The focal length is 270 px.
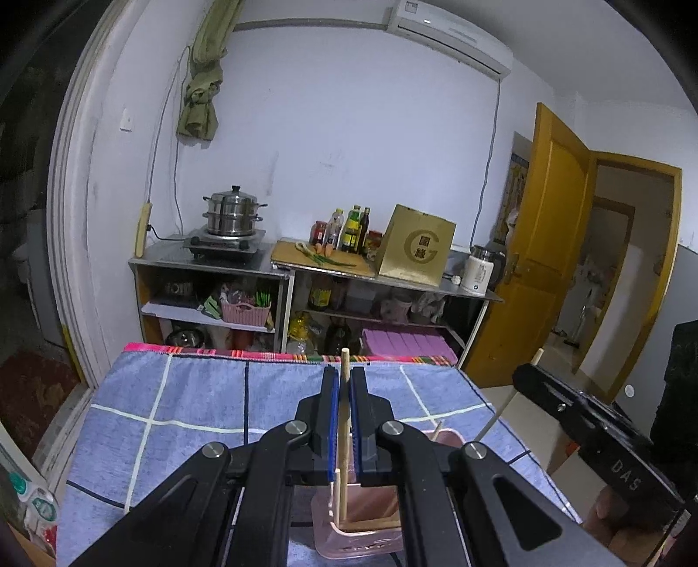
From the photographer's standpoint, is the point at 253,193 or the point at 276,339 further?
the point at 253,193

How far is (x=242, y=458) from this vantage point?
0.066 m

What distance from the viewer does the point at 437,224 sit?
1074 mm

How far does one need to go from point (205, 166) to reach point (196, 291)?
715 millimetres

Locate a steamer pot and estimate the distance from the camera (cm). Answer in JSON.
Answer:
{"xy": [234, 212], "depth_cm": 106.2}

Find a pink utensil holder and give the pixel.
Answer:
[364, 537]

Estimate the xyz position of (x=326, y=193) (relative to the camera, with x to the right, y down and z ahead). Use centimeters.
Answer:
(-10.8, -61.7, 139.6)

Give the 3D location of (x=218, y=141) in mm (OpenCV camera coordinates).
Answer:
(-705, -904, 1160)

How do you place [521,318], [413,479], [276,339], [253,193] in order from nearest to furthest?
[413,479] < [276,339] < [253,193] < [521,318]

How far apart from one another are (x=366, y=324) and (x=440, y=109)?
142.9 centimetres

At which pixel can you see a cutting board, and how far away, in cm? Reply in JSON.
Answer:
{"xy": [352, 271], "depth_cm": 113.1}

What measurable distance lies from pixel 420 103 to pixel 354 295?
1.243 meters

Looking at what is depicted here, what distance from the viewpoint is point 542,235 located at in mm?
1262

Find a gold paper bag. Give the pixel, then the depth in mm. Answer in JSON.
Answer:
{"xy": [417, 247], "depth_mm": 1120}

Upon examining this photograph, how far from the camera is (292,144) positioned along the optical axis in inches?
49.16

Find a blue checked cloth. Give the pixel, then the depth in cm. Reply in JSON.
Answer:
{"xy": [196, 406], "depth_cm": 36.5}

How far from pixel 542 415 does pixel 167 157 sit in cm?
289.4

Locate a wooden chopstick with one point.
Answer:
(343, 436)

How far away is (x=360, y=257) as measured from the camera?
137.0 centimetres

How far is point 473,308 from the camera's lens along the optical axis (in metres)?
1.438

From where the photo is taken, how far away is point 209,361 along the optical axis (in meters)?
0.454

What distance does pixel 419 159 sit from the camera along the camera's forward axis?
1369 millimetres

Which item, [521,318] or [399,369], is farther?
[521,318]
